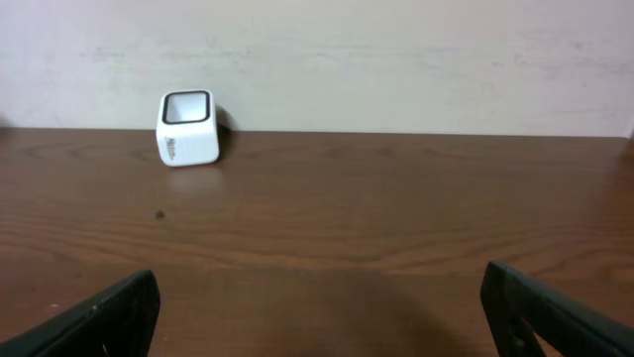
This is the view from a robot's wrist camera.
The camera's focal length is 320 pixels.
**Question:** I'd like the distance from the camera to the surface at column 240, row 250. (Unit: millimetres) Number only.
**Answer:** 341

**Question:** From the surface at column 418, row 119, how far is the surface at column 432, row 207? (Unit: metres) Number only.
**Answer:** 0.223

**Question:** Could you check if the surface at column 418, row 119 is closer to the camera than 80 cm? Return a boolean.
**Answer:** true

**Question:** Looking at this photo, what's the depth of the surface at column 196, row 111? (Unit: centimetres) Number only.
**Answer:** 50.4

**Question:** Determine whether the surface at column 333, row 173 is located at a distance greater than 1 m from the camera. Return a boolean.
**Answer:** false

